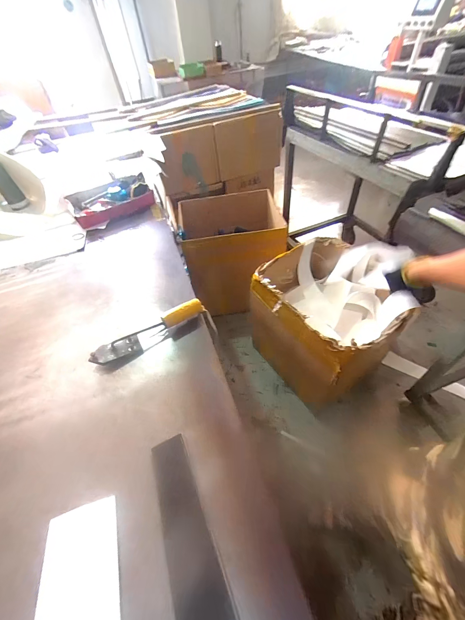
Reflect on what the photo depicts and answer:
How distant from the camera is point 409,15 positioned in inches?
60.92

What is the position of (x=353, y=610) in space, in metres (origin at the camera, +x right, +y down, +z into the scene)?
(0.398, 0.991, 0.861)

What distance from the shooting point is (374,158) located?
0.981 meters

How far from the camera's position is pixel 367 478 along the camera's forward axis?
112.0 centimetres

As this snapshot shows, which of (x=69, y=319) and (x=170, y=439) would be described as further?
(x=69, y=319)

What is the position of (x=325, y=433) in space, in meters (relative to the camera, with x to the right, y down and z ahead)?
(0.446, 0.592, 1.250)

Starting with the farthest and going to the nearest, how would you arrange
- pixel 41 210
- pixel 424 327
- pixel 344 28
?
pixel 344 28
pixel 424 327
pixel 41 210

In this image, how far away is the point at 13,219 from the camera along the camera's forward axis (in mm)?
1032

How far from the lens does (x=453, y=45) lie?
1.567 metres

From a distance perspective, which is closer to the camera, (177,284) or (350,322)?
(177,284)

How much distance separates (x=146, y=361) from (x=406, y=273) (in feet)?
2.042

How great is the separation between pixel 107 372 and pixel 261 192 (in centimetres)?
135.5

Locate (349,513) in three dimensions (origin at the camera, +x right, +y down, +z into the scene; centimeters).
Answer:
(45.7, 79.0, 101.7)

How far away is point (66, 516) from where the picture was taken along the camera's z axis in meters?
0.409

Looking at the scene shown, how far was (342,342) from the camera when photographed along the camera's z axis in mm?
1148

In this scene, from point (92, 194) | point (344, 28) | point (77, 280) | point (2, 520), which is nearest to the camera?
point (2, 520)

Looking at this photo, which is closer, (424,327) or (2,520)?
(2,520)

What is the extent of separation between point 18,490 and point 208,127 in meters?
2.051

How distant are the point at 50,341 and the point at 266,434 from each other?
3.135 ft

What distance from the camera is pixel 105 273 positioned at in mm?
804

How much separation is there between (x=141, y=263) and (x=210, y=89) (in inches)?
91.12

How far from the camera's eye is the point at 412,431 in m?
1.249

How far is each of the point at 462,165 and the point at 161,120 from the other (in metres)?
1.848
